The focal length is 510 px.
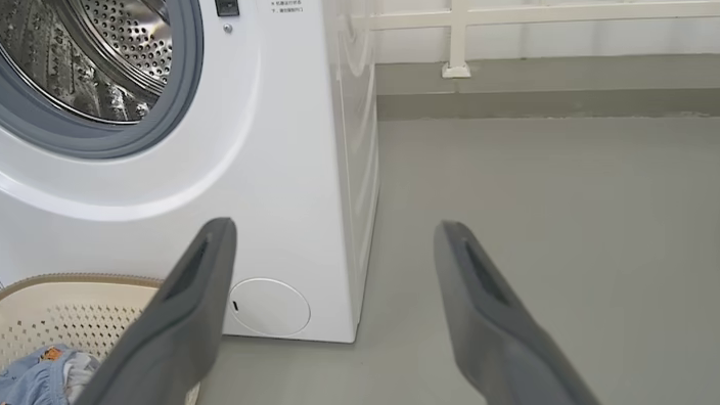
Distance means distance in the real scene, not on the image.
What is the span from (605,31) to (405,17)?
546 mm

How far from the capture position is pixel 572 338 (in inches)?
27.73

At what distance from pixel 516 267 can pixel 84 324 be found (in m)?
0.637

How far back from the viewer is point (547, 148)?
1132 mm

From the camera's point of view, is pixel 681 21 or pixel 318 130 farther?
pixel 681 21

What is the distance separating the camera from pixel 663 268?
0.807 m

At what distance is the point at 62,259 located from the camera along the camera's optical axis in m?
0.656

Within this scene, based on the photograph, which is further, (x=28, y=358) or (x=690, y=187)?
(x=690, y=187)

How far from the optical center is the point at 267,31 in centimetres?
44.8

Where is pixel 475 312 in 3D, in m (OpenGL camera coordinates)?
(0.018, -0.018, -0.087)

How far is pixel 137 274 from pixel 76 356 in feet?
0.419

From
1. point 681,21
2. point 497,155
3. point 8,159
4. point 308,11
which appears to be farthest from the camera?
point 681,21

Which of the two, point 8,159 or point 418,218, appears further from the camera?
point 418,218

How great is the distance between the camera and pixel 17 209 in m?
0.613

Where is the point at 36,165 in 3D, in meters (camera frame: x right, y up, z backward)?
(-0.400, 0.045, -0.590)

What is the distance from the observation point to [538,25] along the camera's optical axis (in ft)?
4.462

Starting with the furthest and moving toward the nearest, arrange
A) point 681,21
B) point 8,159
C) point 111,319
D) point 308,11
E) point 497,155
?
point 681,21, point 497,155, point 111,319, point 8,159, point 308,11

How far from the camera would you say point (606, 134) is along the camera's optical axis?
1171 mm

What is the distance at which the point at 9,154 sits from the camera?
1.917 feet

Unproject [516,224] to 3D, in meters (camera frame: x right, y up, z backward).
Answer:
(0.269, -0.036, -0.917)

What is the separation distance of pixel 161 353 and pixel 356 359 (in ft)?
2.121

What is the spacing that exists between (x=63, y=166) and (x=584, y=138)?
1.036 m

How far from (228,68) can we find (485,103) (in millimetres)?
895
